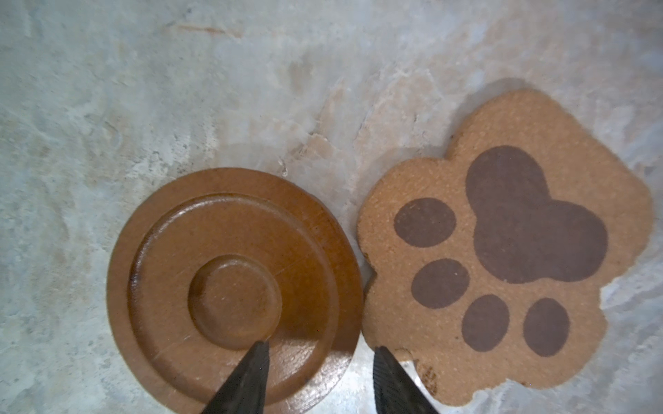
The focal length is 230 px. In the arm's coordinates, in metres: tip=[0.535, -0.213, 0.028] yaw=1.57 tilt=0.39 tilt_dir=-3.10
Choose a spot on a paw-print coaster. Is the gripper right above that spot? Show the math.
Paw-print coaster: at (502, 251)
Where the gripper would land: (318, 341)
Gap right in the image ~ 0.078 m
Gap up in the image ~ 0.038 m
Image right, in the arm's axes = (cos(yaw), sin(yaw)) = (cos(1.57), sin(1.57)) = (0.001, 1.000)
Image up, in the arm's axes = (-sin(yaw), cos(yaw)) = (-1.000, 0.001)
Move = gap right * image right + gap up * image up = 0.078 * (0.001, 1.000) + 0.038 * (-1.000, 0.001) = (-0.038, 0.078) m
Target = tip + move = (0.535, -0.213) + (-0.038, 0.078) = (0.497, -0.135) m
Length of the move = sqrt((-0.038)**2 + 0.078**2) = 0.087 m
Lined up (within 0.02 m)? 0.087 >= 0.02, so no
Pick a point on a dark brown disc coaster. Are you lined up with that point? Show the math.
Dark brown disc coaster: at (233, 286)
Where the gripper would land: (318, 341)
Gap right in the image ~ -0.038 m
Gap up in the image ~ 0.023 m
Image right, in the arm's axes = (cos(yaw), sin(yaw)) = (cos(1.57), sin(1.57)) = (0.001, 1.000)
Image up, in the arm's axes = (-sin(yaw), cos(yaw)) = (-1.000, 0.001)
Move = gap right * image right + gap up * image up = -0.038 * (0.001, 1.000) + 0.023 * (-1.000, 0.001) = (-0.023, -0.038) m
Target = tip + move = (0.535, -0.213) + (-0.023, -0.038) = (0.512, -0.251) m
Length of the move = sqrt((-0.023)**2 + (-0.038)**2) = 0.044 m
Lined up (within 0.02 m)? 0.044 >= 0.02, so no
